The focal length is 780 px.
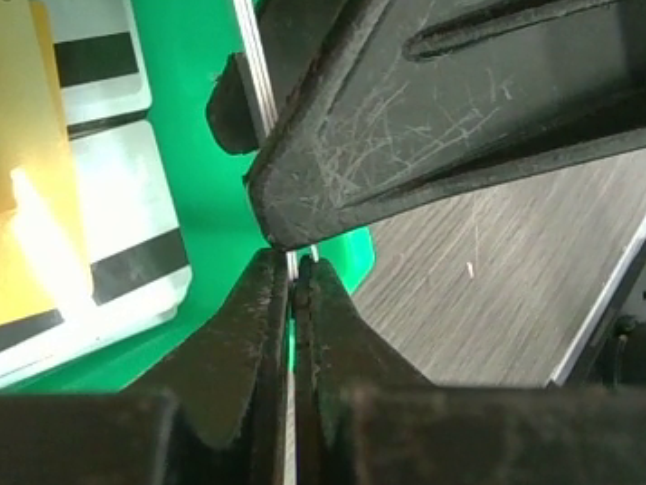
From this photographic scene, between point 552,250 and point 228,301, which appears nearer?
point 228,301

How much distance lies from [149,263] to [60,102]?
56 mm

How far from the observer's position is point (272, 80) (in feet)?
0.541

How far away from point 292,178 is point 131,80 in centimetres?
13.1

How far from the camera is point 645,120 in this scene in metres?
0.122

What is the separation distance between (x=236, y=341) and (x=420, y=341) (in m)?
0.278

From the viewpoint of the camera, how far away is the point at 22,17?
206mm

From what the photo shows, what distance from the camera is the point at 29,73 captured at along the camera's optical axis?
8.19 inches

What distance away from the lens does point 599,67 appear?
0.126 metres

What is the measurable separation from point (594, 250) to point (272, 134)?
410mm

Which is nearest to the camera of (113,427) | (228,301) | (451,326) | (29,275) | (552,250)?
(113,427)

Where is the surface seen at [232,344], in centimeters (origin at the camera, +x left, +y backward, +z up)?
(1.1, -9.7, -1.2)

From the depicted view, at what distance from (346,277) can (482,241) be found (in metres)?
0.197

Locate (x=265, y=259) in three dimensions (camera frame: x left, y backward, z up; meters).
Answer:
(0.010, -0.136, -0.003)

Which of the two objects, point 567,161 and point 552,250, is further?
point 552,250

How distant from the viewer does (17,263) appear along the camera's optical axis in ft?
0.683

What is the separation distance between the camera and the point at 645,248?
1.753 ft

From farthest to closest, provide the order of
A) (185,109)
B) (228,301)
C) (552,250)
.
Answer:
(552,250), (185,109), (228,301)

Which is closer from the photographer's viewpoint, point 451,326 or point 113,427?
point 113,427

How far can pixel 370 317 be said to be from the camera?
34.4 cm

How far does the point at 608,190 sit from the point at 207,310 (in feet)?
1.106

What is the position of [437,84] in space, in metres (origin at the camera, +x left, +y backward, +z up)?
(-0.018, -0.121, 0.025)

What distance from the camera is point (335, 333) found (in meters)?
0.101
